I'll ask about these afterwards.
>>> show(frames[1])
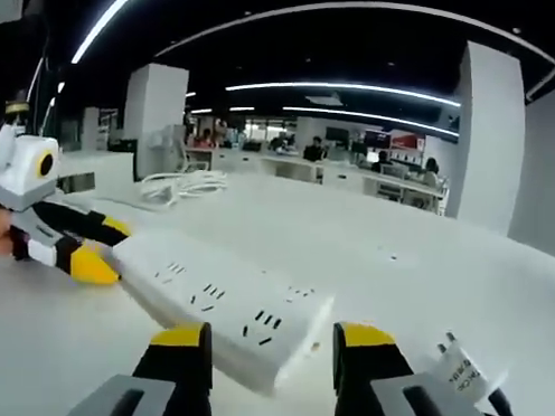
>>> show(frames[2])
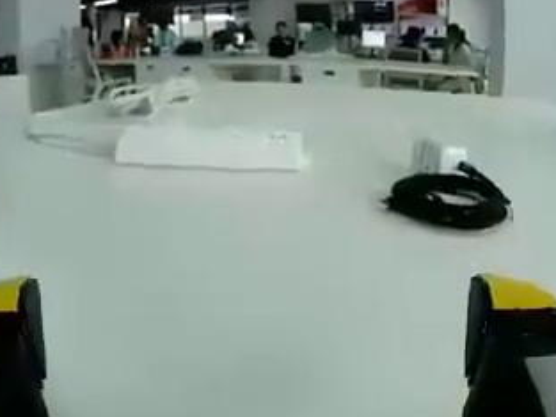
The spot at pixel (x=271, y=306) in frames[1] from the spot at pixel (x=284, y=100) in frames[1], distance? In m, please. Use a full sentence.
The straight-line distance between the spot at pixel (x=271, y=306) in frames[1] and the spot at pixel (x=284, y=100) in frames[1] is 5.26 m.

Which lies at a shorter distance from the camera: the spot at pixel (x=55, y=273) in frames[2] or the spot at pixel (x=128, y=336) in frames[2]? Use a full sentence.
Of the spot at pixel (x=55, y=273) in frames[2] and the spot at pixel (x=128, y=336) in frames[2], the lower depth value goes to the spot at pixel (x=128, y=336) in frames[2].

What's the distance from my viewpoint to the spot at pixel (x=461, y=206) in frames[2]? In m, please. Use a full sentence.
The range from the camera to the spot at pixel (x=461, y=206) in frames[2] is 0.26 m.

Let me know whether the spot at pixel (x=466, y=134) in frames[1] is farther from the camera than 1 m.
Yes.

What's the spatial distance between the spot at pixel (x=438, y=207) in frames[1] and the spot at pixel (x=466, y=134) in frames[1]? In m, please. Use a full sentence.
distance from the spot at pixel (x=438, y=207) in frames[1] to the spot at pixel (x=466, y=134) in frames[1] is roughly 0.93 m

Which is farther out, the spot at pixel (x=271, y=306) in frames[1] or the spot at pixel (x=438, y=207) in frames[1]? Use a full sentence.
Given the spot at pixel (x=271, y=306) in frames[1] and the spot at pixel (x=438, y=207) in frames[1], the farther one from the lens is the spot at pixel (x=438, y=207) in frames[1].

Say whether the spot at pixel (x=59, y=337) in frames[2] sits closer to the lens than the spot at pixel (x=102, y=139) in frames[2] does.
Yes.

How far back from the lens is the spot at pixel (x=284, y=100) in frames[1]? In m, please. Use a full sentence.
The z-distance from the camera to the spot at pixel (x=284, y=100) in frames[1] is 4.81 m.

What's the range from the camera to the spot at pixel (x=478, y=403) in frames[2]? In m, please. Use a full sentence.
The range from the camera to the spot at pixel (x=478, y=403) in frames[2] is 0.07 m.

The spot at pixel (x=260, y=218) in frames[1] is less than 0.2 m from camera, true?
No.

